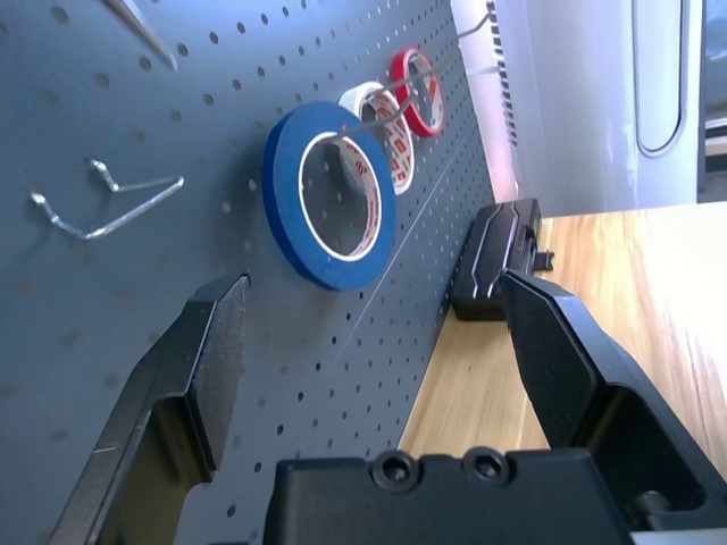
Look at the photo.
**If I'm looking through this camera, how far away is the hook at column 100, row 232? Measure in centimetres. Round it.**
17 centimetres

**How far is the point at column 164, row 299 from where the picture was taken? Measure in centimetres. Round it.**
19 centimetres

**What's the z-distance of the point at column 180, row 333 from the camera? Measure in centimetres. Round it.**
9 centimetres

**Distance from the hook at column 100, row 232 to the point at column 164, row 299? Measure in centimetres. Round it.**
4 centimetres

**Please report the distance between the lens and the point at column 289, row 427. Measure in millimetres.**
260 millimetres

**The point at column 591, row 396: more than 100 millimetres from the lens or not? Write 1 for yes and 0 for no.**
0

